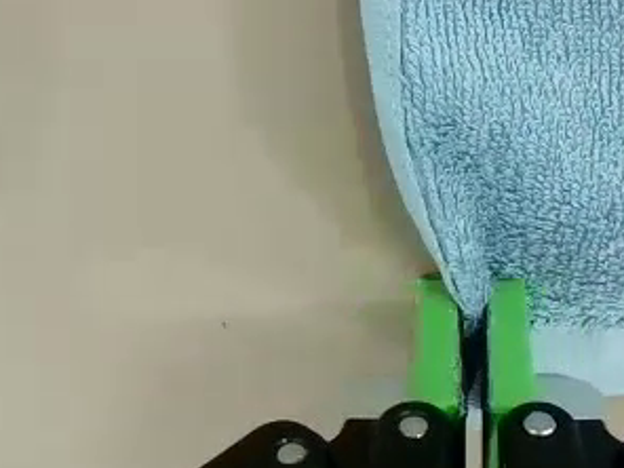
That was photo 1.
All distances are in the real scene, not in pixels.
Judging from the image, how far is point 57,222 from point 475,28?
9.3 cm.

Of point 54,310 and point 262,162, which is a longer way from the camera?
Point 54,310.

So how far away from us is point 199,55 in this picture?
13.5 cm.

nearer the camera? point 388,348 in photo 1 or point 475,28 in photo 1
Point 475,28 in photo 1.

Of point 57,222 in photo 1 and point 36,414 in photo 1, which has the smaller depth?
Point 57,222 in photo 1.

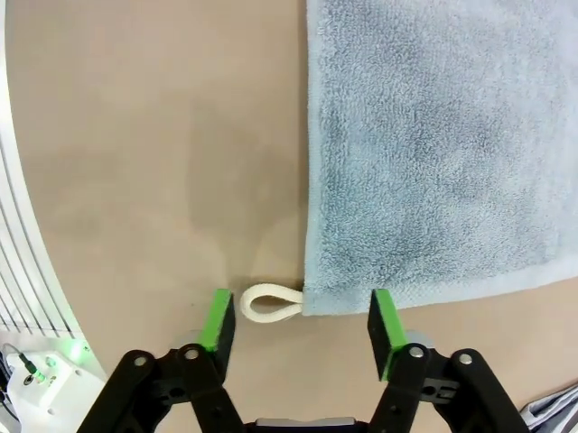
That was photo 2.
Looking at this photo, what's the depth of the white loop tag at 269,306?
16.6 cm.

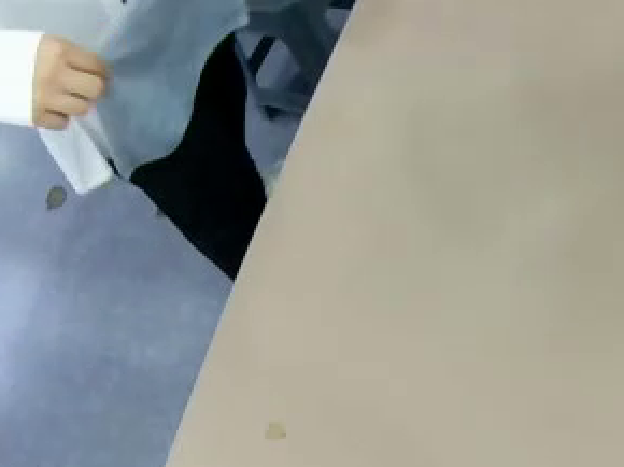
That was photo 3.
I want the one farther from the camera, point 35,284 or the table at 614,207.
Point 35,284.

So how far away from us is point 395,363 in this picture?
69.2 cm.

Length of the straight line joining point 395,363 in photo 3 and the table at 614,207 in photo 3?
24.8 cm.

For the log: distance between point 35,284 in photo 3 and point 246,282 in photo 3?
155.1 cm.

